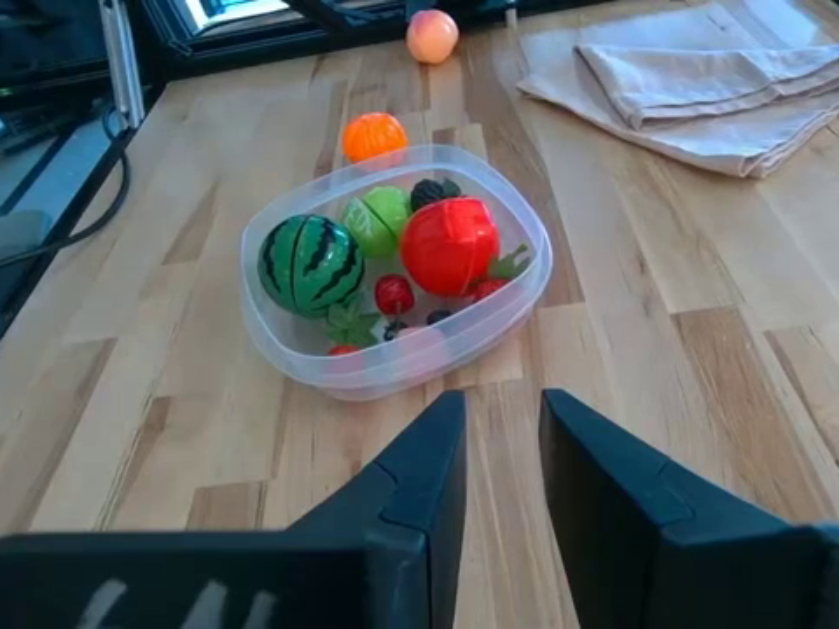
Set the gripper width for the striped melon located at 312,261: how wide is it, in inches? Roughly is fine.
Approx. 2in
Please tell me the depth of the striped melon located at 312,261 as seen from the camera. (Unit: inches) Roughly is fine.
Approx. 12in
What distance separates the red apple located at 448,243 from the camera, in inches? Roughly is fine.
Approx. 12in
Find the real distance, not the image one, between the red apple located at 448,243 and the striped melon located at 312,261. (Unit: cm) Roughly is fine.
Approx. 7cm
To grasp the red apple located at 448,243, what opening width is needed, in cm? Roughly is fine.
Approx. 6cm
